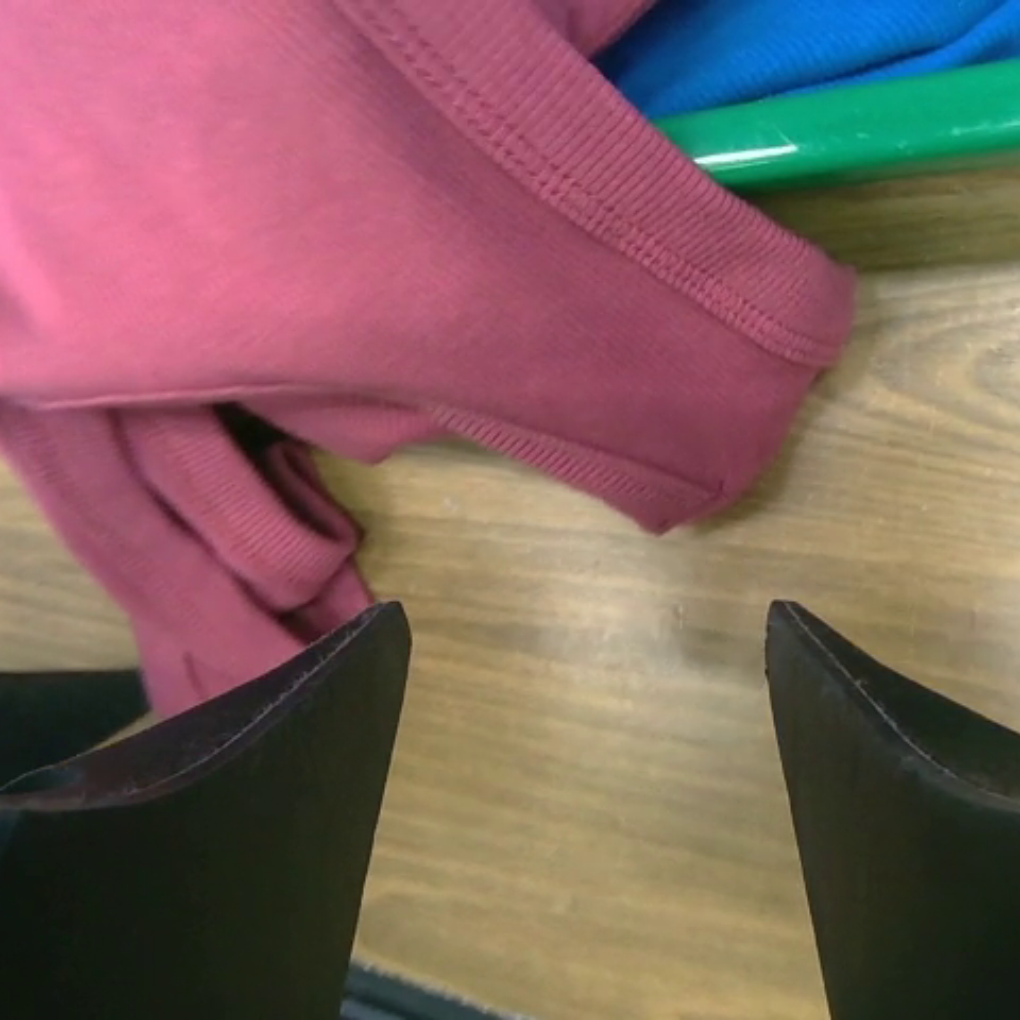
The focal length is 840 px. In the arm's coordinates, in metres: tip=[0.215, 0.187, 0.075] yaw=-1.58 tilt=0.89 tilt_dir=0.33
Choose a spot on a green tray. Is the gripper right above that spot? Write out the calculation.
Green tray: at (953, 109)
Spot straight below the gripper: (686, 581)
Error right in the image ~ 0.061 m
Error up in the image ~ 0.079 m
Image right, in the arm's axes = (cos(yaw), sin(yaw)) = (cos(-1.58), sin(-1.58)) = (-0.009, -1.000)
Image up, in the arm's axes = (-sin(yaw), cos(yaw)) = (1.000, -0.009)
Move = error right * image right + error up * image up = 0.061 * (-0.009, -1.000) + 0.079 * (1.000, -0.009) = (0.078, -0.062) m
New position = tip + move = (0.215, 0.187) + (0.078, -0.062) = (0.293, 0.125) m
Distance to move = sqrt(0.078**2 + (-0.062)**2) = 0.100 m
Lined up (within 0.02 m)? 0.100 >= 0.02, so no
